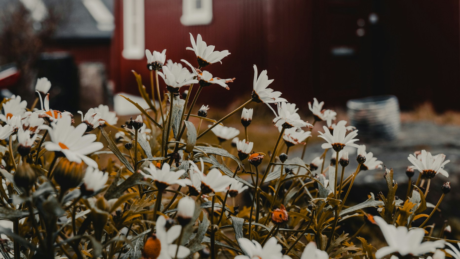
> Estimate the camera's range to the thin flower stem seen at (341,206). Tell me briefly.
From the lens, the thin flower stem seen at (341,206) is about 24 inches away.
> Distance of the spot at pixel (206,185) from the lens? Tell me briefly.
The spot at pixel (206,185) lies at roughly 22 inches from the camera.
> Looking at this photo, what's the depth of the green leaf seen at (116,150)? Tell me briefly.
The depth of the green leaf seen at (116,150) is 25 inches.
